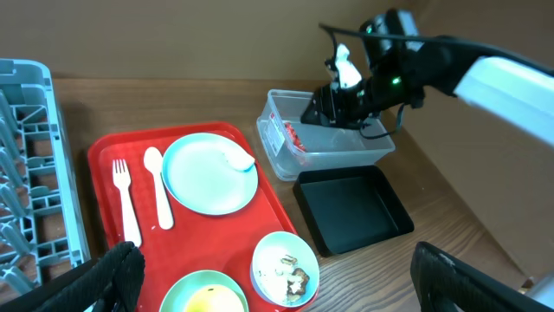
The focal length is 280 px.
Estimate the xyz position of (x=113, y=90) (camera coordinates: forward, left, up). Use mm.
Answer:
(579, 341, 138)

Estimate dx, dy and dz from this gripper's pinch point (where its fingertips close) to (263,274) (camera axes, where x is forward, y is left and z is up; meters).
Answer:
(0.370, 0.022, -0.161)

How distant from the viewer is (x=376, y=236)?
0.63m

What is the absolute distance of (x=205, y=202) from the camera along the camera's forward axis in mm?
509

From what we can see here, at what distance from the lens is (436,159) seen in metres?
0.91

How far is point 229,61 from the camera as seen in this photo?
0.70 m

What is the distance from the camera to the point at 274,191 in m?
0.59

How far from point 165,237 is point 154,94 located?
32.8 cm

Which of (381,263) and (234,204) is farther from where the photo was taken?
(381,263)

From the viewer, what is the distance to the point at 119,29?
51.9 cm

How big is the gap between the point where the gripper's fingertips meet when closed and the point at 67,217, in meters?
0.33

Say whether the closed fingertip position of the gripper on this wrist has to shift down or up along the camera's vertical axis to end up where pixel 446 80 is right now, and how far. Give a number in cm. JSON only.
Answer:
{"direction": "up", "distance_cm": 12.7}

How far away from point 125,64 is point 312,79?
55.2cm

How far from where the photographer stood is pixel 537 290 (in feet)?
1.03

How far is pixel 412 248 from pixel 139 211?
59.3 cm

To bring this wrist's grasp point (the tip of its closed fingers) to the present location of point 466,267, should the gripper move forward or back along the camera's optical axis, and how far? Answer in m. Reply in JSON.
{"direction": "back", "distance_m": 0.024}

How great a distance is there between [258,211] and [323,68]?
0.55 m

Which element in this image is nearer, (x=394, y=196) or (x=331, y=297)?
(x=331, y=297)

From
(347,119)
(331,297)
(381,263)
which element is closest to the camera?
(347,119)

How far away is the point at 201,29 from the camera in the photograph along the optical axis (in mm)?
595

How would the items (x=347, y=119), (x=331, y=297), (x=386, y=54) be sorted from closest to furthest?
(x=386, y=54)
(x=347, y=119)
(x=331, y=297)

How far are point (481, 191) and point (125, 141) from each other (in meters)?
0.95

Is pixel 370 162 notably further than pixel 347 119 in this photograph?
Yes

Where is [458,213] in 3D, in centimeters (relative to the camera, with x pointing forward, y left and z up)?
(81.7, -53.0, -16.6)

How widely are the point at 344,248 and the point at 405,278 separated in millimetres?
156

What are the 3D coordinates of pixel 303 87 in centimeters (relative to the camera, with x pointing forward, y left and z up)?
(87.7, -8.0, 21.8)

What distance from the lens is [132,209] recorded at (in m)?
0.44
